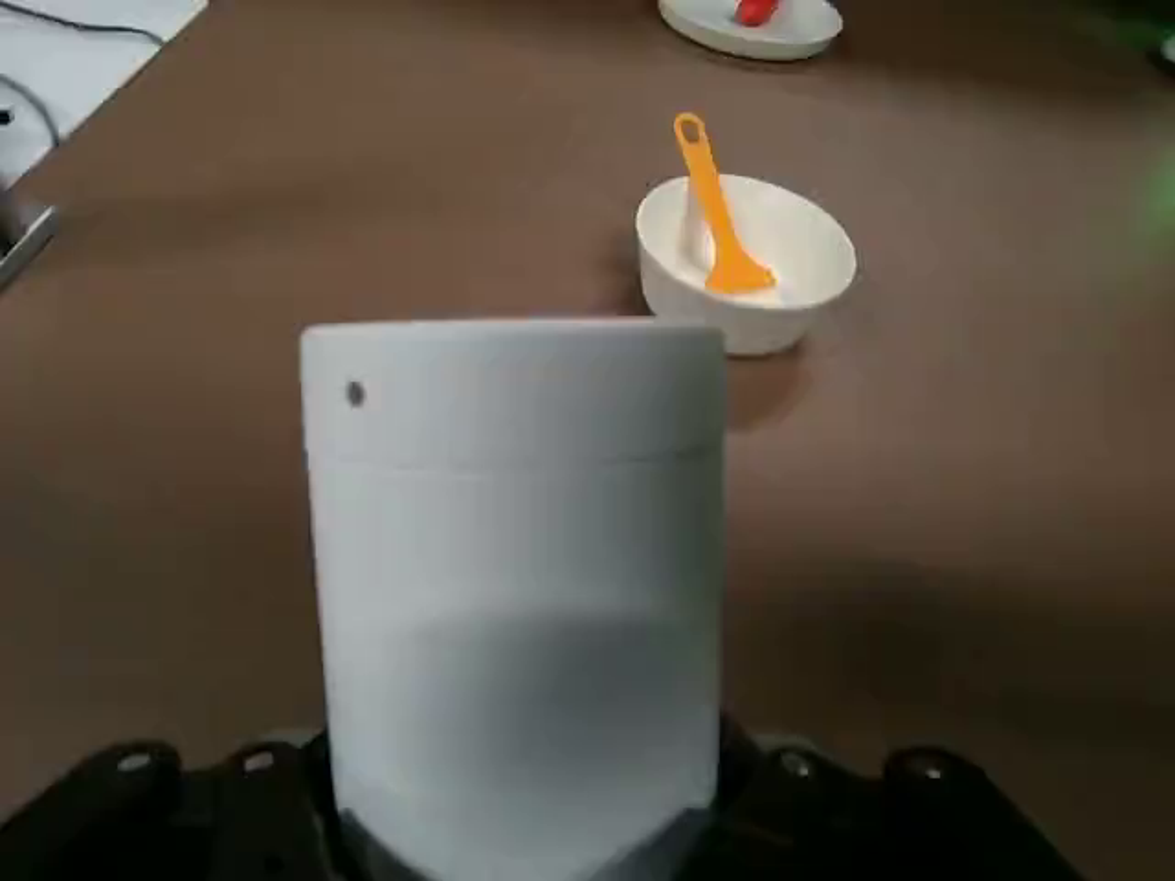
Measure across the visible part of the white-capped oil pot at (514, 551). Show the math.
Actual size ≈ 5.5 cm
Edges: (318, 600), (720, 600)
Size in pixels = 720 − 318 = 402 px
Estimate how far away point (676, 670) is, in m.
0.094
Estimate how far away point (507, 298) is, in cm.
39.5
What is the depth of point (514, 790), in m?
0.088
